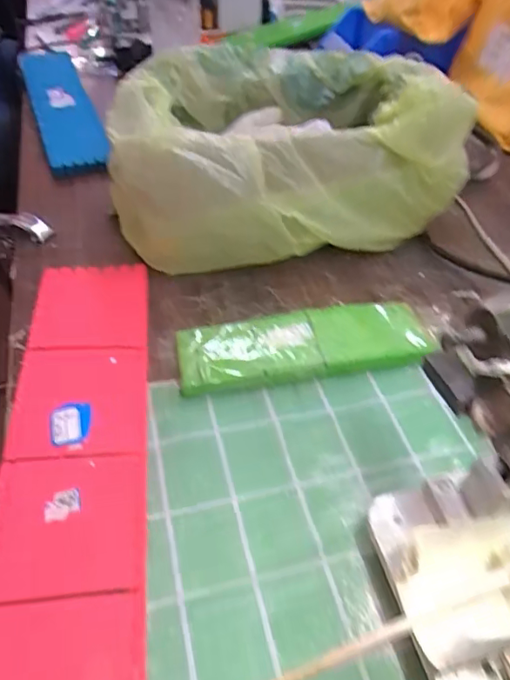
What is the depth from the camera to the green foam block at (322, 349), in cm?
37.7
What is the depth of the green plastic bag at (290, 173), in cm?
46.1
